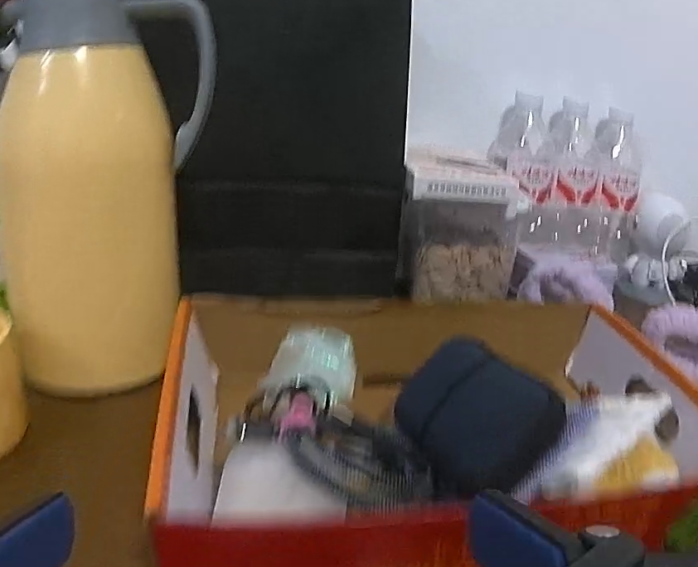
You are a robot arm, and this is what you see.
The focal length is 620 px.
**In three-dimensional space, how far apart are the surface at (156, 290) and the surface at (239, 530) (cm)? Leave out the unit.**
25.8

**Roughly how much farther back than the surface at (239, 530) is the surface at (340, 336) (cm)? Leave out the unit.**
19.2

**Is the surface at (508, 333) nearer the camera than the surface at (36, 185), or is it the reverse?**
surface at (36, 185)

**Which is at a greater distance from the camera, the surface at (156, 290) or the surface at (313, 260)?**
surface at (313, 260)

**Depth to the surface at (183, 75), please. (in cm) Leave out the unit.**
52.1

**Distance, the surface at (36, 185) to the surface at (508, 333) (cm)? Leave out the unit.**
36.8

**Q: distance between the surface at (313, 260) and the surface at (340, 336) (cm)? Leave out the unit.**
17.6

